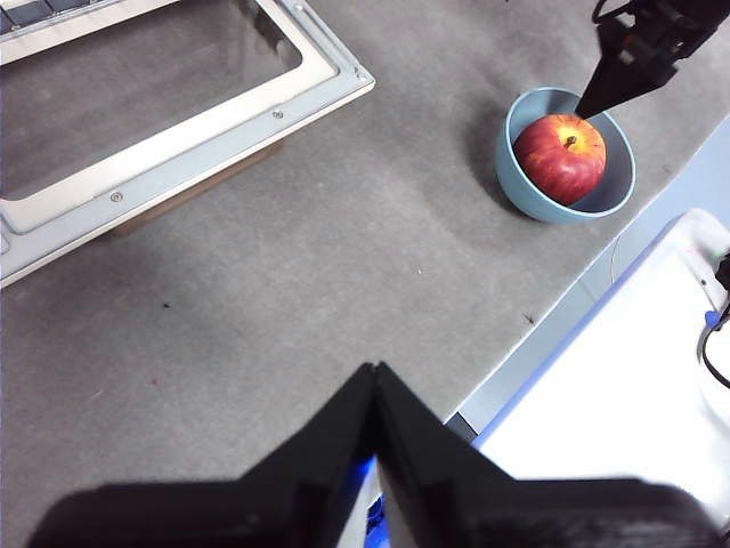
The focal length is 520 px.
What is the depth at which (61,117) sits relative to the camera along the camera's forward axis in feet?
1.184

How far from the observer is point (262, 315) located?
35.5cm

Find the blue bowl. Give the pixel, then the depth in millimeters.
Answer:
[536, 182], 415 millimeters

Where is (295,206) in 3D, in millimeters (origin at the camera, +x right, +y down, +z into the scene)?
(-59, -52, 391)

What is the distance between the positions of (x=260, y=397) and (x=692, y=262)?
413 millimetres

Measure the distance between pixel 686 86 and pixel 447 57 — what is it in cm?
29.6

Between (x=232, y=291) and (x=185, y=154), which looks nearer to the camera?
(x=185, y=154)

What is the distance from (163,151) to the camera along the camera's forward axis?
32.9cm

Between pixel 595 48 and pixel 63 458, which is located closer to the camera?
pixel 63 458

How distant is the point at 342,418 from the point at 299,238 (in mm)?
294

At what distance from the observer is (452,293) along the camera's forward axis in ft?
1.327

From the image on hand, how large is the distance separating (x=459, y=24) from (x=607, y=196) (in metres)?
0.226

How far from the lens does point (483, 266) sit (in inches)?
16.62

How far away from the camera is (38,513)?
0.281 meters

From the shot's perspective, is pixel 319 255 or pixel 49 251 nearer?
pixel 49 251

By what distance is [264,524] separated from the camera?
0.052 m

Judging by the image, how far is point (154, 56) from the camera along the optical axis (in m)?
0.398

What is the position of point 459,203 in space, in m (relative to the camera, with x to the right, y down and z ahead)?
(0.072, -0.060, 0.437)
